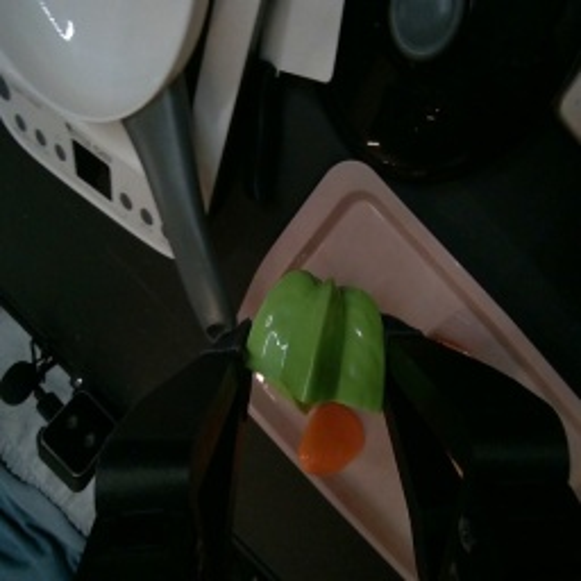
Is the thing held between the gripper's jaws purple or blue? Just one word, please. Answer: Green
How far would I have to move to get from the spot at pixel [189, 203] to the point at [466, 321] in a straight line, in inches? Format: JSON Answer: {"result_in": 5.9}
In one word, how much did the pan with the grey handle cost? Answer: Unknown
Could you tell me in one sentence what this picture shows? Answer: A black gripper holds a shiny green object above a pink tray, with an orange piece nearby and a white pan and a white appliance with buttons on the dark surface around it.
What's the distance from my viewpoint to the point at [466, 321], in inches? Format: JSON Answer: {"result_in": 7.6}
